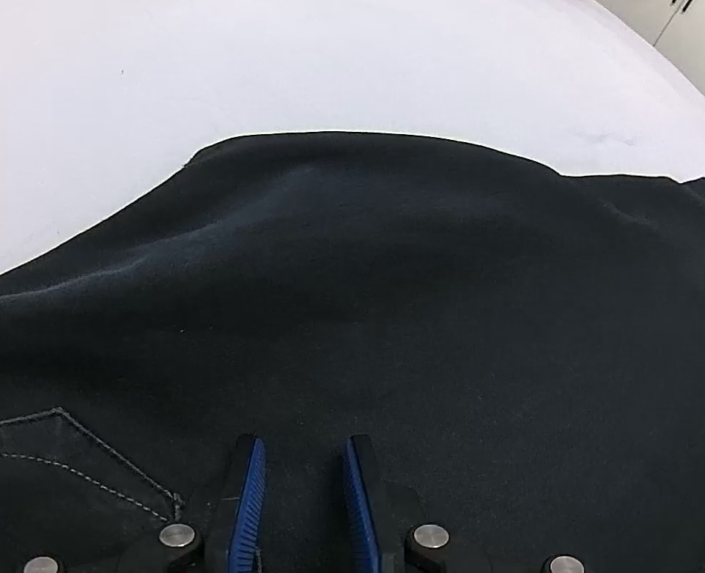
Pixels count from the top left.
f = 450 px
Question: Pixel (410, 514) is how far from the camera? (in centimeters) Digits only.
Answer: 8.5

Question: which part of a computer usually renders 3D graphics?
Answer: The GPU

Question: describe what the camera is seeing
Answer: A gripper with two fingers is positioned over a dark garment with a stitched pocket, lying on a white surface.

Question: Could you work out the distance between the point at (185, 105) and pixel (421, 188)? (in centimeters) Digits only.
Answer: 16.2

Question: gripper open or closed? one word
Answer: Open

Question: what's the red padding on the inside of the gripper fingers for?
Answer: The padding is blue, not red, and its ridged surface is probably there for grip.

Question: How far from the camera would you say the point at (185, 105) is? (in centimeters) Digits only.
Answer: 25.2

